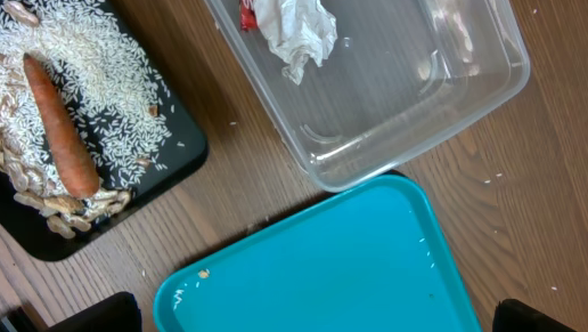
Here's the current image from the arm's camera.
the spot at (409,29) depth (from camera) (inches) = 14
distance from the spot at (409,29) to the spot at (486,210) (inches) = 8
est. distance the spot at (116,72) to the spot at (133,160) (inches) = 3
